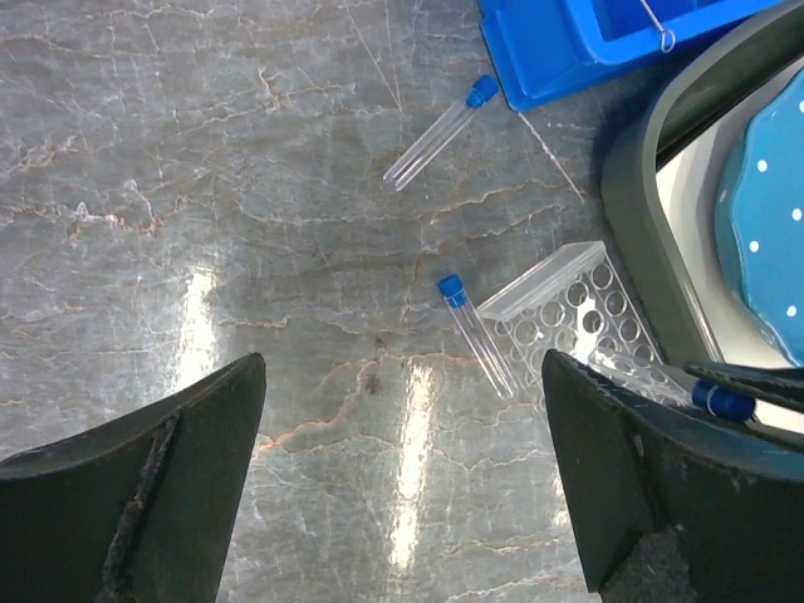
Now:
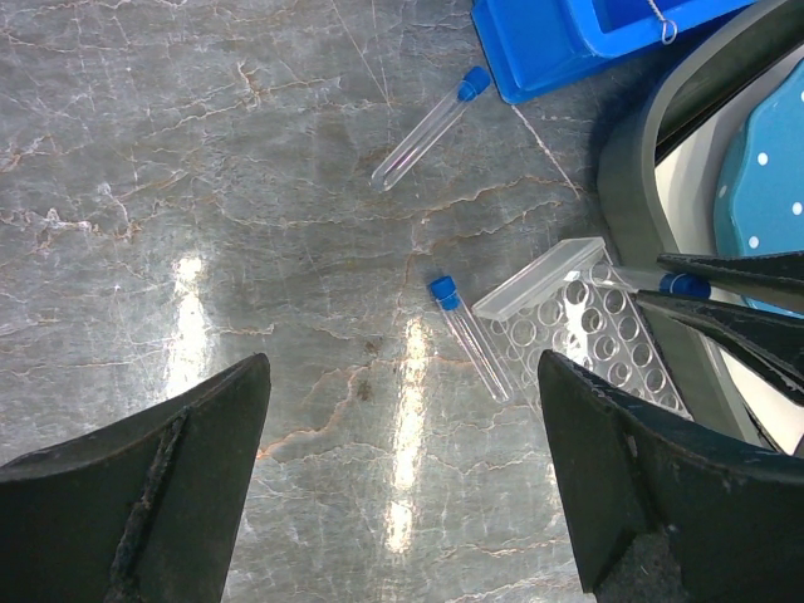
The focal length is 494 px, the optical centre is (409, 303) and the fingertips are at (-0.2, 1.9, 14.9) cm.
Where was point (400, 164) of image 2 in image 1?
[411, 166]
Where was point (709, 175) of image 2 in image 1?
[709, 181]
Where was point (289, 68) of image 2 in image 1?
[307, 74]
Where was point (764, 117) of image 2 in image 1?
[762, 126]
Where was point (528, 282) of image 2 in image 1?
[531, 284]
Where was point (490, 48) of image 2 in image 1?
[498, 57]
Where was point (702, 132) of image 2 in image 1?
[703, 140]
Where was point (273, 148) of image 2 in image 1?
[290, 150]
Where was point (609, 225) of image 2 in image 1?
[612, 228]
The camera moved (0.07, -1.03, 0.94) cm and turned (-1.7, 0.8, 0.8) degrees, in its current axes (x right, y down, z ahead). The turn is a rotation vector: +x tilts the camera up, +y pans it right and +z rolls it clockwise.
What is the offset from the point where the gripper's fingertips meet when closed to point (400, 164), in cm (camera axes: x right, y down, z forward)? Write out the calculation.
Same point in image 1: (411, 166)
Lens distortion: small
Corrected for the turn = (411, 166) rotated by (1.7, -0.8, -0.8) degrees = (402, 150)
Shift in y = 150 − 164 = -14 px
Pixels from centre = 150 − 303 = -153 px
Depth = (focal length × move down − pixels from centre × move ahead) / shift = (494 × (-1.03) − (-153) × 0.94) / (-14) = (-508.82 − (-143.82)) / (-14) = -365 / (-14) = 26.1 cm
Right of the camera = (x − centre x) × depth / focal length = (400 − 409) × 26.1 / 494 = -0.5 cm
Down from the camera = (y − centre y) × depth / focal length = (164 − 303) × 26.1 / 494 = -7.3 cm
Offset = (right, down, depth) − fingertips = (-0.5, -7.3, 26.1) − (-0.2, 1.9, 14.9) = (-0.3, -9.2, 11.2) cm
Between the fingers? no
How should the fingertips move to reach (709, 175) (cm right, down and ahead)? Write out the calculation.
Same point in image 1: (709, 181)
Lens distortion: small
Corrected for the turn = (709, 181) rotated by (1.7, -0.8, -0.8) degrees = (700, 162)
Shift in y = 162 − 175 = -13 px
Pixels from centre = 162 − 303 = -141 px
Depth = (focal length × move down − pixels from centre × move ahead) / shift = (494 × (-1.03) − (-141) × 0.94) / (-13) = (-508.82 − (-132.54)) / (-13) = -376.28 / (-13) = 28.9 cm
Right of the camera ≈ 17.8 cm
Down from the camera ≈ -7.6 cm
Offset = (right, down, depth) − fingertips = (17.8, -7.6, 28.9) − (-0.2, 1.9, 14.9) = (18.0, -9.5, 14.0) cm
Between the fingers? no
